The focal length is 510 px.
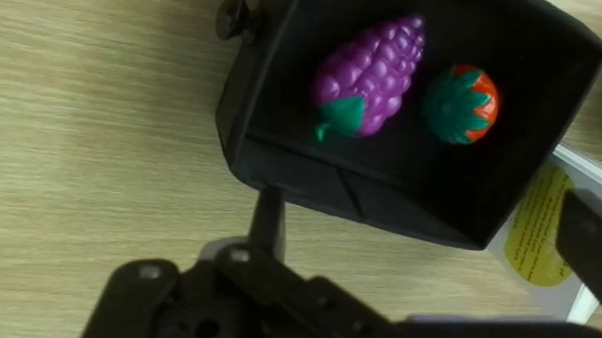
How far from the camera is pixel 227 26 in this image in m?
0.237

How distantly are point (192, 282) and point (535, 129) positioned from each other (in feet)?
0.802

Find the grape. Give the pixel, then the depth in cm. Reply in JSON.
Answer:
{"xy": [372, 74], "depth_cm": 26.2}

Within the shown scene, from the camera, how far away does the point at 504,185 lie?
302 mm

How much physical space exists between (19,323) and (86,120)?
0.492ft

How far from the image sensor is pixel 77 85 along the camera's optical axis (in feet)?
0.925

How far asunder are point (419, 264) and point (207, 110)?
20.5 centimetres

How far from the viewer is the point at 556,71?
287 mm

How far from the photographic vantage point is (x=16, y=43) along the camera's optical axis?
26.7 cm

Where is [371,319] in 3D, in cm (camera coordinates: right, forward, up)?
(1.2, 8.8, -2.6)

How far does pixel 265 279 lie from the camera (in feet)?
0.352

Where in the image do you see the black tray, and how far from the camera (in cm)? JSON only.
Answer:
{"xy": [304, 177], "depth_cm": 28.6}

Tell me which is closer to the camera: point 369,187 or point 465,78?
point 465,78

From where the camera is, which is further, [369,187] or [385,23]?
[369,187]

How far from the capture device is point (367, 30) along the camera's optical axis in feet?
0.887

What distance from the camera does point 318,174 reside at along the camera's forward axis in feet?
0.982

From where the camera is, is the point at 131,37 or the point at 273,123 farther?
the point at 273,123

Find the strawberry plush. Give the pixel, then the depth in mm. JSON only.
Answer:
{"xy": [468, 102], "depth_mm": 280}

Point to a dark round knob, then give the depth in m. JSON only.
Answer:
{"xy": [233, 17], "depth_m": 0.234}

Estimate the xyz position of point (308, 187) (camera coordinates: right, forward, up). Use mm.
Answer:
(4, 276, -10)

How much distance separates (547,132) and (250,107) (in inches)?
6.78
